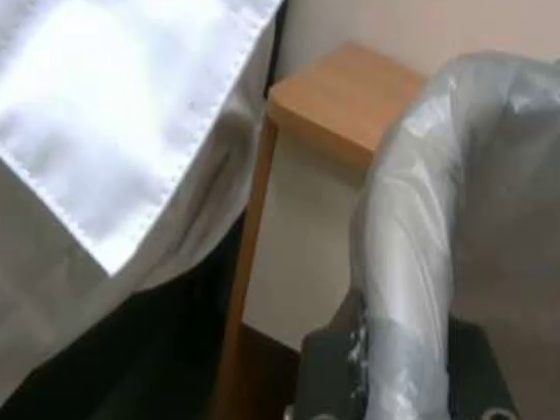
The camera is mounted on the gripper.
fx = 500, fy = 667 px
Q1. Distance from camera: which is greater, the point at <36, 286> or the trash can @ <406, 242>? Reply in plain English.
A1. The point at <36, 286>, it's more distant.

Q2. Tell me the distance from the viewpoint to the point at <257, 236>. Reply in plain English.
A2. 0.446 m from the camera.

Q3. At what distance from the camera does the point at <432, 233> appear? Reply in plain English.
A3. I'd say 0.110 m.

